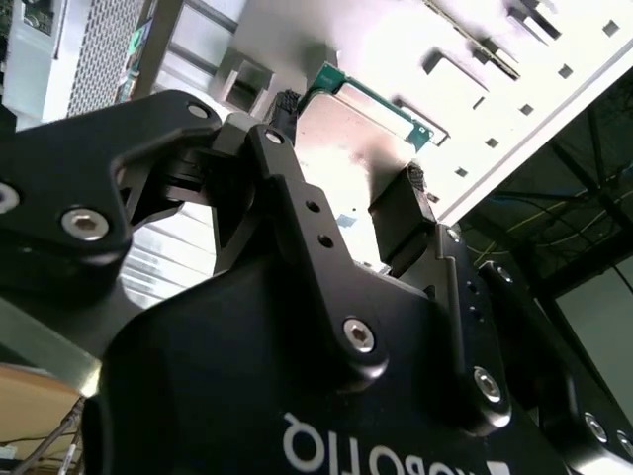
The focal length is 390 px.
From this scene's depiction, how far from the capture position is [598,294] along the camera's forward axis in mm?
1226

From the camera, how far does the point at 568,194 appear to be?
140.9 cm

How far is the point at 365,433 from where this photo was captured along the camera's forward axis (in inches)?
2.53

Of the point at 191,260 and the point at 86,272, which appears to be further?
the point at 191,260

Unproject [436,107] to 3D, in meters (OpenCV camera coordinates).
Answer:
(0.105, -0.111, 0.336)

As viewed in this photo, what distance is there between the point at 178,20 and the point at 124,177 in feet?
0.849

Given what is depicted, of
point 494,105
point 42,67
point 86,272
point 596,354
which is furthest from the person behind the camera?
point 596,354

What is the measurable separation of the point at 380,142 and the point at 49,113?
0.154 metres

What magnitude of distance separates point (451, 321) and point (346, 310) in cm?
3.1

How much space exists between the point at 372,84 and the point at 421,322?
0.916 feet

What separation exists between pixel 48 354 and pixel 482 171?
405 millimetres

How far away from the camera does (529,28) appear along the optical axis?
0.281 meters

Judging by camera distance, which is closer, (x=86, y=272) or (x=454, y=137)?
(x=86, y=272)

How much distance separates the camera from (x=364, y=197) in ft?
0.538

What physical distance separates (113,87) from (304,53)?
142mm

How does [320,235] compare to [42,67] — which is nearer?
[320,235]

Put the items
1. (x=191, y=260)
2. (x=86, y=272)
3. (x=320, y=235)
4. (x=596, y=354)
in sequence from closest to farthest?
(x=86, y=272) → (x=320, y=235) → (x=191, y=260) → (x=596, y=354)

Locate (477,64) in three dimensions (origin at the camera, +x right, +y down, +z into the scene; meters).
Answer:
(0.133, -0.140, 0.317)

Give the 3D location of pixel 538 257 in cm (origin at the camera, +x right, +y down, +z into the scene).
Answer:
(94.2, 9.1, 163.5)

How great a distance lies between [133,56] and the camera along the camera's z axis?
0.278 metres

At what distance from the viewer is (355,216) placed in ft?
0.556

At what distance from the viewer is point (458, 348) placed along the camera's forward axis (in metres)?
0.082

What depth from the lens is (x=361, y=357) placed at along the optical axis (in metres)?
0.065
